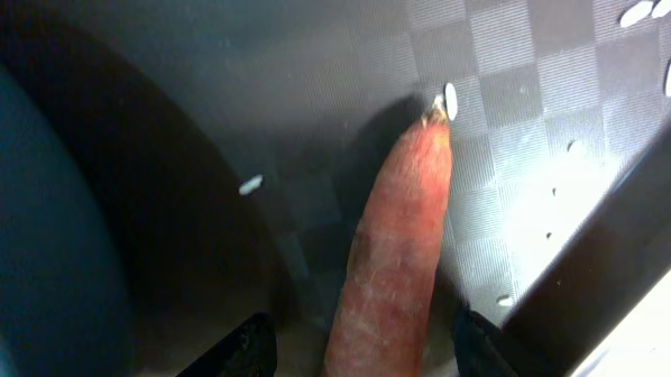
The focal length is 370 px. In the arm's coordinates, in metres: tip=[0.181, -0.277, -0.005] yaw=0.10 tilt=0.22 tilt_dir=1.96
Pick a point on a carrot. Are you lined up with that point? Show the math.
Carrot: at (377, 337)
Going straight down, the gripper lands at: (358, 331)
Offset right in the picture: about 0.005 m
Offset up in the picture: about 0.013 m
Picture right, in the arm's axes = (cos(yaw), sin(yaw)) = (cos(0.10), sin(0.10)) = (0.995, 0.100)
Picture up, in the arm's axes = (-sin(yaw), cos(yaw)) = (-0.100, 0.995)
Move = offset right * picture right + offset up * picture up = 0.005 * (0.995, 0.100) + 0.013 * (-0.100, 0.995) = (0.004, 0.013) m
Goal = tip + move = (0.181, -0.277) + (0.004, 0.013) = (0.185, -0.264) m
Distance to move = sqrt(0.004^2 + 0.013^2) = 0.014 m
Lined up (within 0.02 m)? 0.014 < 0.02, so yes
